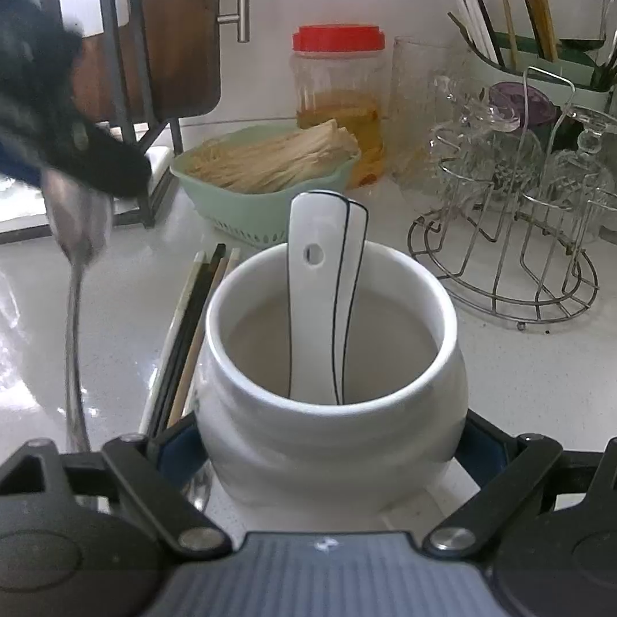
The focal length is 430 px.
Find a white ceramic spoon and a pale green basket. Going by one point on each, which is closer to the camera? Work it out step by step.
White ceramic spoon: at (326, 239), depth ~ 11.6 cm
Pale green basket: at (256, 218), depth ~ 31.3 cm
Compare the depths: 11.6 < 31.3
Answer: white ceramic spoon
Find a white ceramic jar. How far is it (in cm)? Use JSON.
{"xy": [278, 452], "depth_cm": 8.9}
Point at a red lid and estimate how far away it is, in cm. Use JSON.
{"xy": [313, 38], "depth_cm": 34.7}
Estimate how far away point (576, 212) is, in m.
0.313
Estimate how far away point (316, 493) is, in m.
0.091
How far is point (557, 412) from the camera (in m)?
0.232
